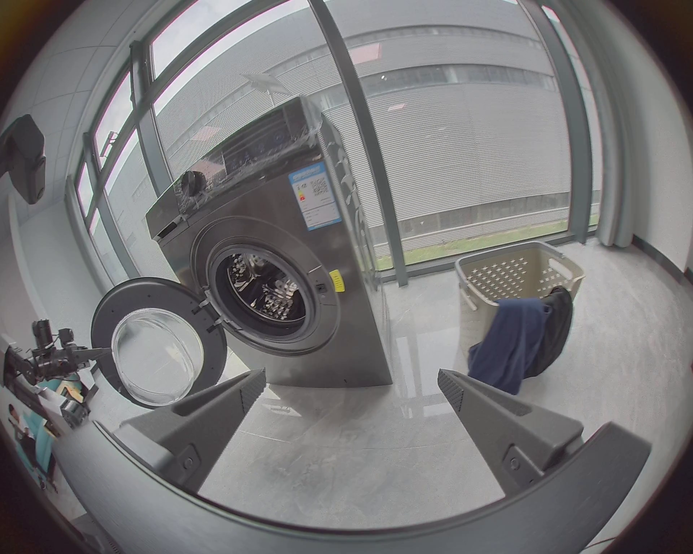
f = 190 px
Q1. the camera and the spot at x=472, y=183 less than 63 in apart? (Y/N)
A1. Y

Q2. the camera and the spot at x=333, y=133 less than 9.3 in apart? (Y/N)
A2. N

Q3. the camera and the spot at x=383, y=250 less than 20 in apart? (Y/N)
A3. N

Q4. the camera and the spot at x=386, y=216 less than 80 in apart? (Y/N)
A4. Y

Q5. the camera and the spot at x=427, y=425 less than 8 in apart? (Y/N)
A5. N

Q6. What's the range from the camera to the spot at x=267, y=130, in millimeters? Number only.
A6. 258

